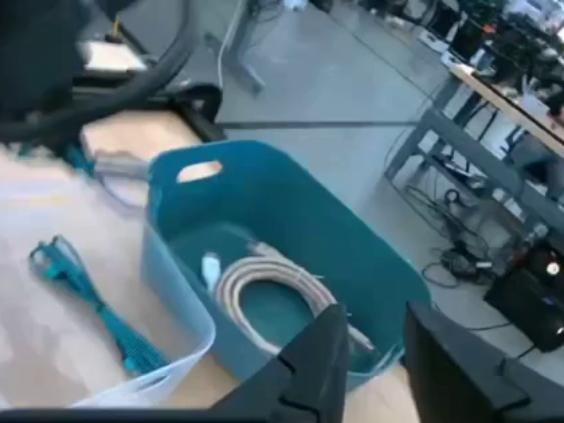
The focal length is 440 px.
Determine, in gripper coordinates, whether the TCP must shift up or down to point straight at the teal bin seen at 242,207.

It's down in the gripper's frame.

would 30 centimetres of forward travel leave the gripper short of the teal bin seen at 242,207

Yes.

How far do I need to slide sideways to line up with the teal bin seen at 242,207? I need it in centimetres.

I'd say 12.3 centimetres left.

